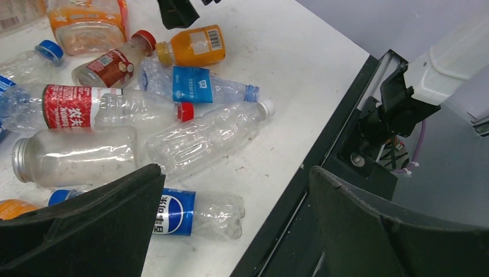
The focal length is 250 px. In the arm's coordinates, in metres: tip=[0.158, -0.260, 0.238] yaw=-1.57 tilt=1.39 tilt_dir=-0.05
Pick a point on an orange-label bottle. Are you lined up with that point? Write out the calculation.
Orange-label bottle: pixel (14, 207)
Where the gripper would land if it went straight down: (196, 224)
Offset right in the picture ~ -0.193 m
Offset up in the picture ~ 0.003 m
Picture right, in the arm's axes = (cos(yaw), sin(yaw)) = (cos(-1.57), sin(-1.57)) = (0.001, -1.000)
Picture up, in the arm's axes = (-sin(yaw), cos(yaw)) = (1.000, 0.001)
Move = offset right * picture right + offset up * picture up = -0.193 * (0.001, -1.000) + 0.003 * (1.000, 0.001) = (0.003, 0.193) m
Goal = tip + move = (0.158, -0.260) + (0.003, 0.193) = (0.161, -0.067) m
Length of the move = sqrt(0.003**2 + 0.193**2) = 0.193 m
Lined up (within 0.02 m)? 0.193 >= 0.02, so no
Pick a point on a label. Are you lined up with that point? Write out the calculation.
Label: pixel (192, 90)
Where the gripper would land if it went straight down: (196, 224)
Offset right in the picture ~ -0.027 m
Offset up in the picture ~ 0.206 m
Picture right, in the arm's axes = (cos(yaw), sin(yaw)) = (cos(-1.57), sin(-1.57)) = (0.001, -1.000)
Picture up, in the arm's axes = (-sin(yaw), cos(yaw)) = (1.000, 0.001)
Move = offset right * picture right + offset up * picture up = -0.027 * (0.001, -1.000) + 0.206 * (1.000, 0.001) = (0.206, 0.027) m
Goal = tip + move = (0.158, -0.260) + (0.206, 0.027) = (0.364, -0.233) m
Length of the move = sqrt(0.206**2 + 0.027**2) = 0.208 m
Lined up (within 0.02 m)? 0.208 >= 0.02, so no
